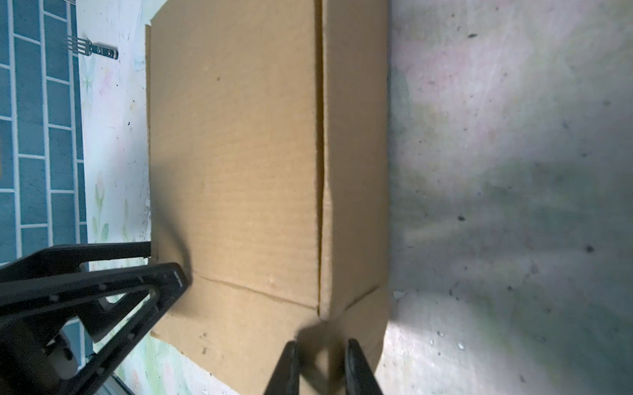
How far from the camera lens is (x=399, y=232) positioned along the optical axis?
0.411 feet

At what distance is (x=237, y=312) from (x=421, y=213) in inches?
3.66

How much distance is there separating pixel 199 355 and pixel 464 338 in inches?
5.10

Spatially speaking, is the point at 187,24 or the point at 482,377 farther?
the point at 187,24

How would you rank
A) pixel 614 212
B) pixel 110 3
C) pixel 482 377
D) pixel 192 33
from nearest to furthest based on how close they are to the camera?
pixel 614 212 < pixel 482 377 < pixel 192 33 < pixel 110 3

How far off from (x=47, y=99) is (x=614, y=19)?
808 mm

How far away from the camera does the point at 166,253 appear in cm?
16.3

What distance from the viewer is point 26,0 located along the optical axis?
54.1cm

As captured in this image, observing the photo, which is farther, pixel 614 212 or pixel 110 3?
pixel 110 3

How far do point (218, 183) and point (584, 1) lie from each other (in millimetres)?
150

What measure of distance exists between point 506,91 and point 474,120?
1.3 cm

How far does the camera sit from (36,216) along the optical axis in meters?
0.51

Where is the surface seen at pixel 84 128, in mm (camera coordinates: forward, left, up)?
(529, 466, 129)

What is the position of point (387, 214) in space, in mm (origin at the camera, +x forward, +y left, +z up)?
(120, -33, -8)

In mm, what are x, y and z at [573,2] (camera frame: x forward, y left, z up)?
(89, -87, 62)

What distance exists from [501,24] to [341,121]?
73mm

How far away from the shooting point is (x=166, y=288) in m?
0.13

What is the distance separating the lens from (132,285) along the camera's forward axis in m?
0.12

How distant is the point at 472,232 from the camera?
10.7 cm

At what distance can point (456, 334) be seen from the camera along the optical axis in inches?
4.32

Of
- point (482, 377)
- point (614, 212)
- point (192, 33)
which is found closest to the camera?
point (614, 212)

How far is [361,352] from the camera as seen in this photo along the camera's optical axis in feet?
0.28

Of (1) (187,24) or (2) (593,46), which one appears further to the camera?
(1) (187,24)
